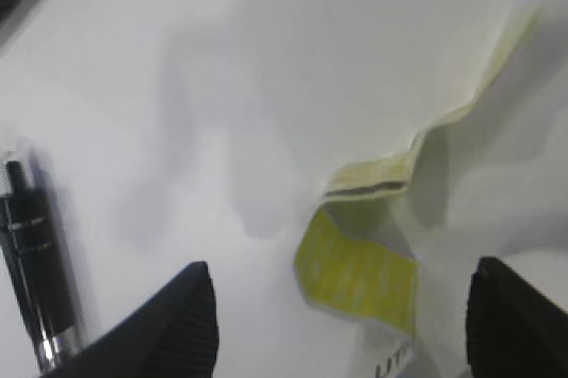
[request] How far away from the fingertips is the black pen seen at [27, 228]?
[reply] About 9.2 centimetres.
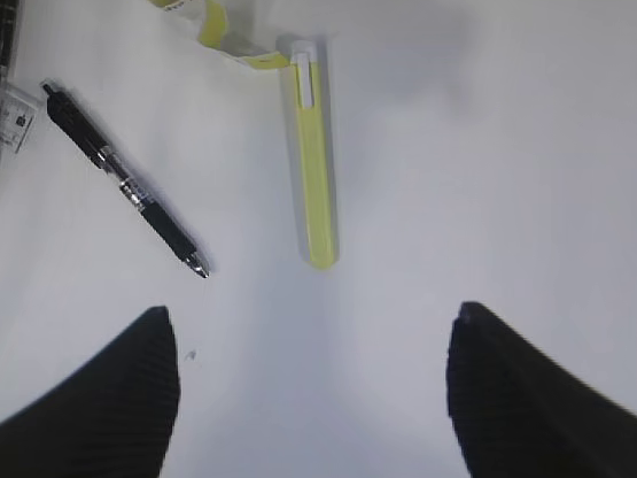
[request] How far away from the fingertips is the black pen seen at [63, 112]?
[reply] About 26.8 centimetres.
